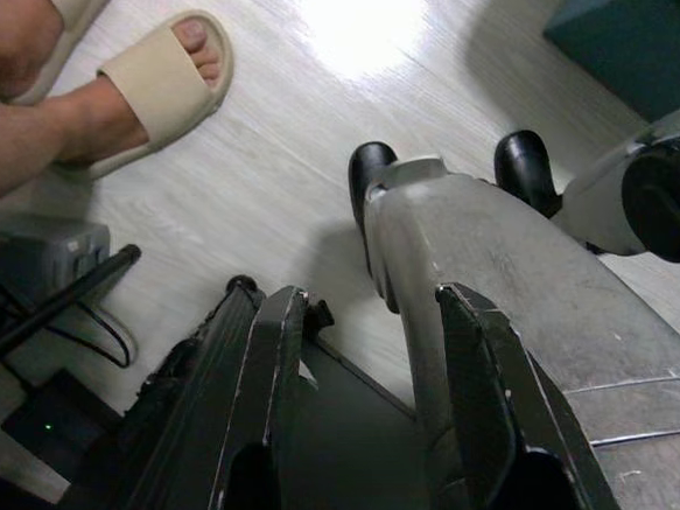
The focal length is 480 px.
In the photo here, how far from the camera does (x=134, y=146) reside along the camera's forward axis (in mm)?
578

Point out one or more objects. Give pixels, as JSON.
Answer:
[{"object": "grey power box", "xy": [34, 255]}]

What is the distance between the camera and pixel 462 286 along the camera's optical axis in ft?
0.356

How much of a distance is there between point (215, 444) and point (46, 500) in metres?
0.902

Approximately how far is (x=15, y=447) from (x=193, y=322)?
387mm

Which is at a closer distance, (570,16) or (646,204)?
(646,204)

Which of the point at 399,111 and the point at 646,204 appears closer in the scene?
the point at 646,204

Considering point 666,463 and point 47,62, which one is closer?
point 666,463

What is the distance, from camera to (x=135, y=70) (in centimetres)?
53.0

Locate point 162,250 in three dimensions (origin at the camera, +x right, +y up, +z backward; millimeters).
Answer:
(-234, 6, -627)

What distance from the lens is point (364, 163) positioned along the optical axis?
0.597m

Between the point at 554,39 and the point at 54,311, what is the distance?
0.681 meters

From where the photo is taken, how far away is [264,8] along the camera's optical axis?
57.2 centimetres

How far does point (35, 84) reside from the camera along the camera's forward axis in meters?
0.566

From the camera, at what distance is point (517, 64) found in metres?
0.600

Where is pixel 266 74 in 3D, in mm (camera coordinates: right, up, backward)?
(-91, 224, -586)

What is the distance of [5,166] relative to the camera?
16.10 inches

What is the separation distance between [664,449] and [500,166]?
1.826 ft
